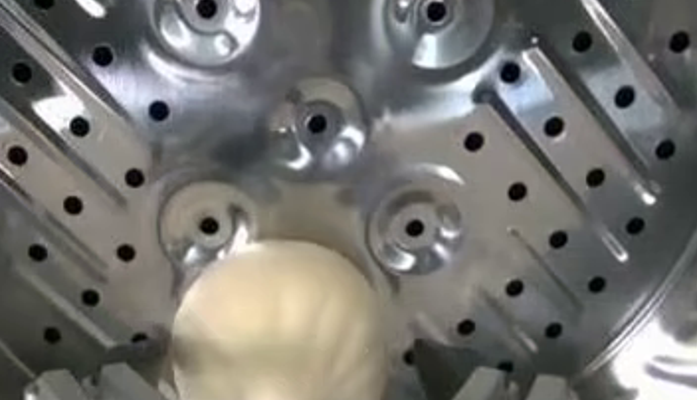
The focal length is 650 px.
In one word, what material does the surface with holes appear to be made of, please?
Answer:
Metal
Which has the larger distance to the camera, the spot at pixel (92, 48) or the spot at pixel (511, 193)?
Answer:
The spot at pixel (511, 193)
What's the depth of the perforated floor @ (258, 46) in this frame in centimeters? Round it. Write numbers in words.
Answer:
Twenty-one centimetres
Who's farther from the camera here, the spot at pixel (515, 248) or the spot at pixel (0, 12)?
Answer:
The spot at pixel (515, 248)
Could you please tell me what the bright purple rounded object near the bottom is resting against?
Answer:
Sorry, the rounded object is actually cream-coloured.
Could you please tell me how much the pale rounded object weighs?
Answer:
I'm sorry, but I can't tell its weight from a photo.
